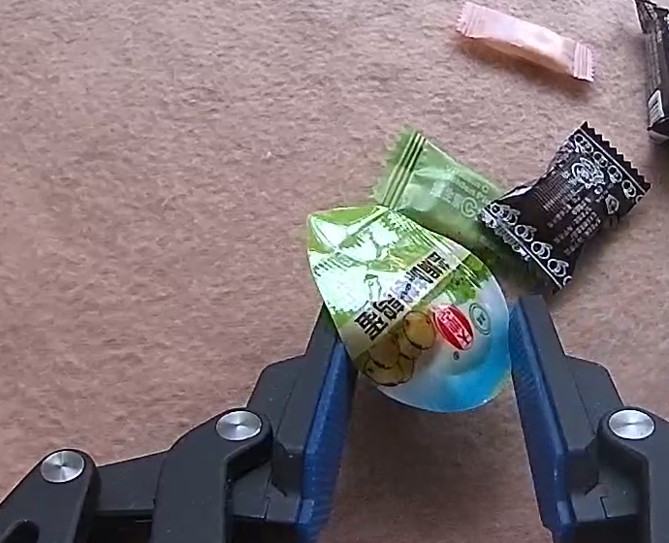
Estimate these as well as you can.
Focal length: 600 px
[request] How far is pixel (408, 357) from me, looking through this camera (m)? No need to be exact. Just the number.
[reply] 0.11
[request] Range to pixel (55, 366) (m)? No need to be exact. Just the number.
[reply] 0.13
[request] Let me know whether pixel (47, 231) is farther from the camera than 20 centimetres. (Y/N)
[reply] N.
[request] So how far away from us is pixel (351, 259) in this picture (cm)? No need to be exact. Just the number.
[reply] 12
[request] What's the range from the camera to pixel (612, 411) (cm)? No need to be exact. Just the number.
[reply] 8
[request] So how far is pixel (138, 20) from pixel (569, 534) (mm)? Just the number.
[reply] 182
